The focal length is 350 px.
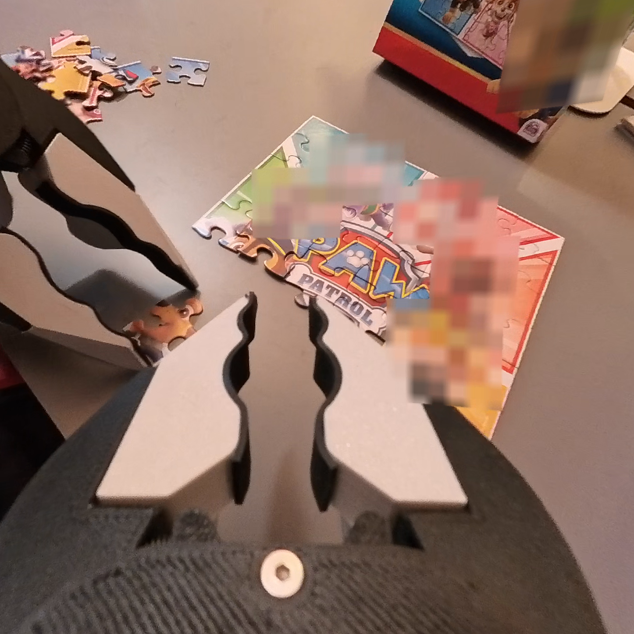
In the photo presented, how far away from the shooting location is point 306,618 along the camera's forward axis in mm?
44

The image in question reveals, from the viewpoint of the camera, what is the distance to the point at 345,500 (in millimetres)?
72

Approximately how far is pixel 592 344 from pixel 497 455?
230 mm

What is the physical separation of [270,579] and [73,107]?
0.376 meters

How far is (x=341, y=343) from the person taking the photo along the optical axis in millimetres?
105

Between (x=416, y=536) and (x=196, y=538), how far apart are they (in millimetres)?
36

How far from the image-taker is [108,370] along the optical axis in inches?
7.45

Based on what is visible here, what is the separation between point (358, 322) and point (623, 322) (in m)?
0.188

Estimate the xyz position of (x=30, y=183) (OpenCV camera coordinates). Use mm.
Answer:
(-138, -63, 158)

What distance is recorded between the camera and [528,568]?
5.6cm

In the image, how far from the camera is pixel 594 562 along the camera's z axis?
0.187 meters

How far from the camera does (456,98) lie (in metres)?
0.348

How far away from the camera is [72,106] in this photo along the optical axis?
11.24 inches

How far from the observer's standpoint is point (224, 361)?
0.093 metres

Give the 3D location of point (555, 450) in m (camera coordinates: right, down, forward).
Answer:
(0.133, 0.078, 0.213)

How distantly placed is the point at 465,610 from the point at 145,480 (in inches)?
2.13

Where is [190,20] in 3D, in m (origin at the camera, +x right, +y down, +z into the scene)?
(-0.138, -0.313, 0.378)

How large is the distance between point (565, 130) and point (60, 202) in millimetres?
437
